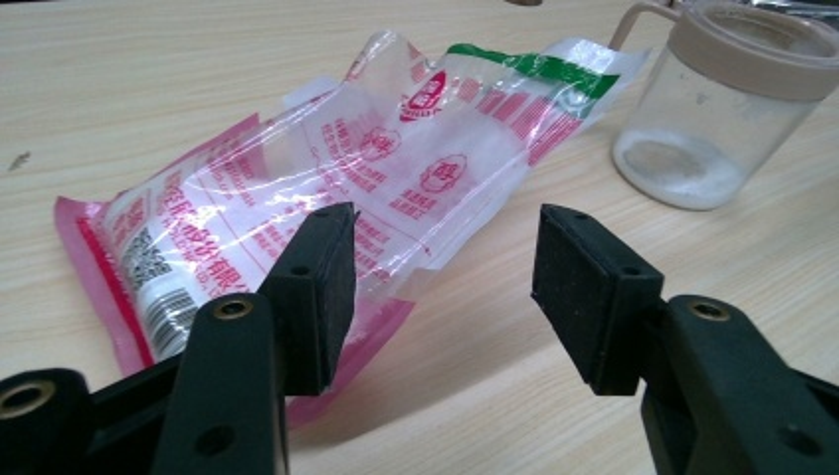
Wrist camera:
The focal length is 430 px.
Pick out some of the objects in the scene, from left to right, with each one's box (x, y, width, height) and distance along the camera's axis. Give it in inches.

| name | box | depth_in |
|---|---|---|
| pink plastic bag | [55, 32, 588, 394] | 6.9 |
| clear plastic jar | [613, 0, 226, 210] | 7.9 |

